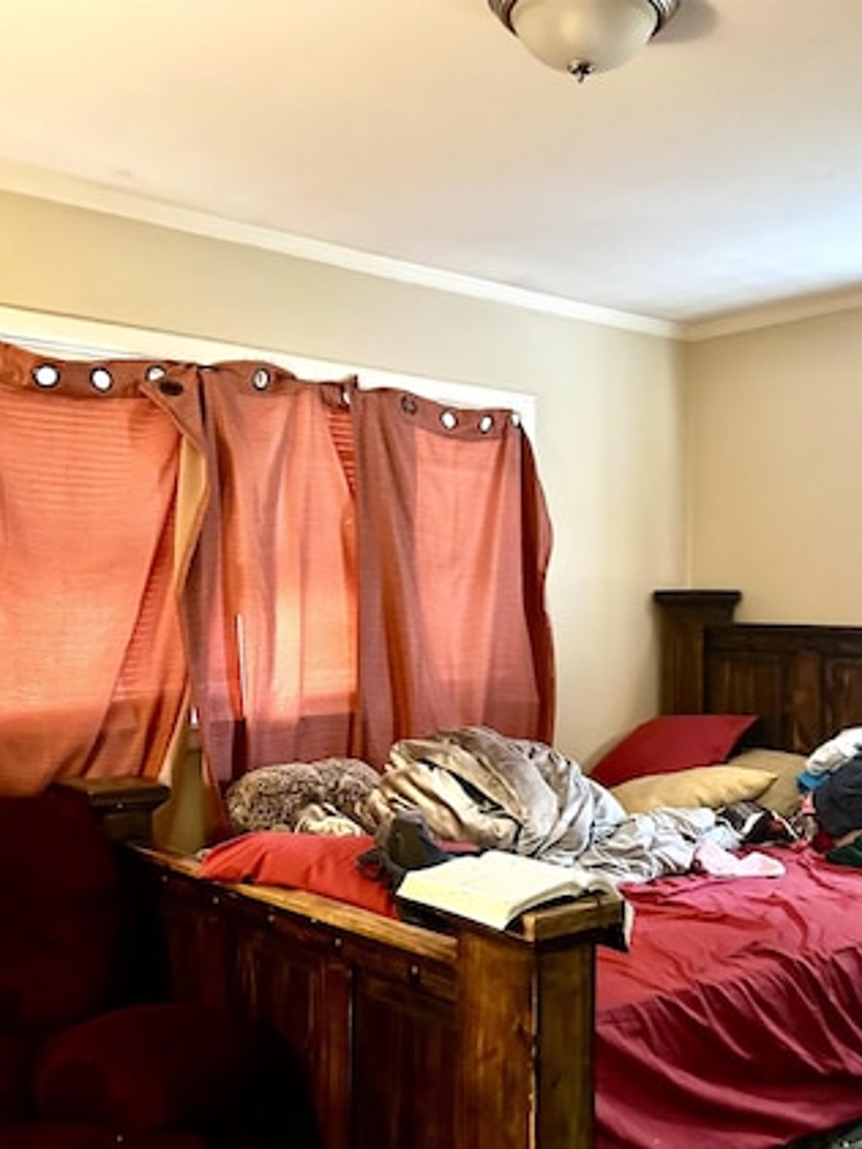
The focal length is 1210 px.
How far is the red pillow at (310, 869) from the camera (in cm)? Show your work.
Opposite edges: (201, 857), (394, 896)
Actual size ≈ 38.0 cm
Size in pixels = √((394 − 201)² + (896 − 857)²) = 197 px
Depth = focal length × actual size / size in pixels = 1210 × 38.0 / 197 = 233.4 cm
